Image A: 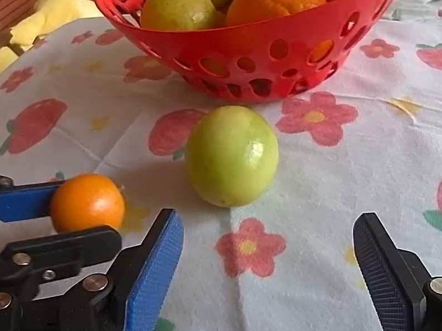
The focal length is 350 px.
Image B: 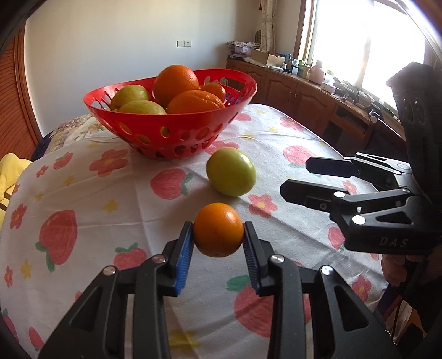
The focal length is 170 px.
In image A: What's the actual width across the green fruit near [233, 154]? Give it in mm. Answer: 49
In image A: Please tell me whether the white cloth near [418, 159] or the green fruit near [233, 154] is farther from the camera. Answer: white cloth
